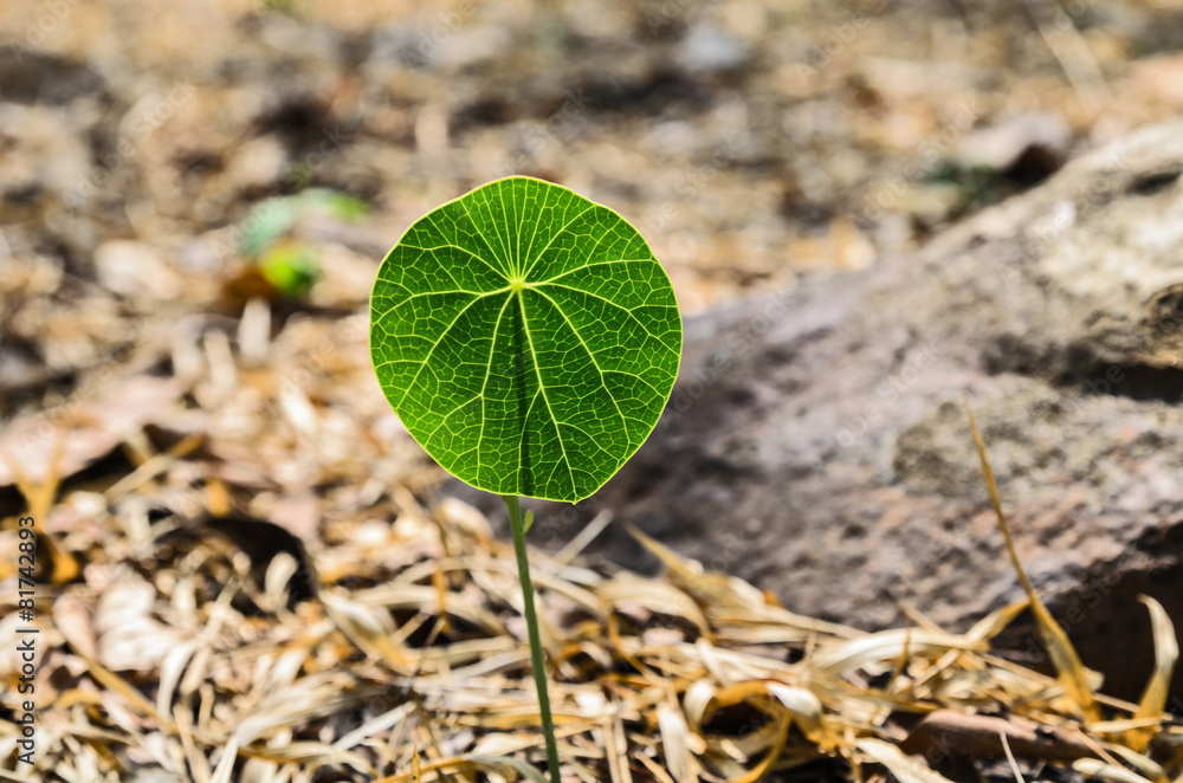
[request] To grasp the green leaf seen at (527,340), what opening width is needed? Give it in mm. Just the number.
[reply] 47
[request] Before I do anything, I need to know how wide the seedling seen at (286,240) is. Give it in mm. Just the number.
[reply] 36
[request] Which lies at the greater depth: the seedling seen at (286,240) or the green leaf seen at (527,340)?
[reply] seedling
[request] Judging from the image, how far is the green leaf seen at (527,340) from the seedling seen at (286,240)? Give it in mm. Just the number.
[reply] 218
